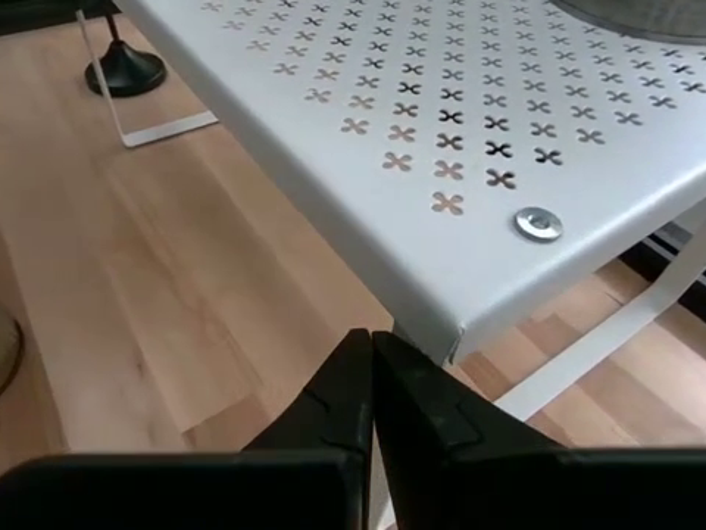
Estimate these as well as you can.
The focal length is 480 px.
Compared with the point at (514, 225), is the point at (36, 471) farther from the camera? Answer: No
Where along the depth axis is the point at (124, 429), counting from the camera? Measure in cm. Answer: 21.5 cm
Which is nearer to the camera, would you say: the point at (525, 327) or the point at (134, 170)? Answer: The point at (525, 327)
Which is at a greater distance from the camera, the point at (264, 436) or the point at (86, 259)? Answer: The point at (86, 259)
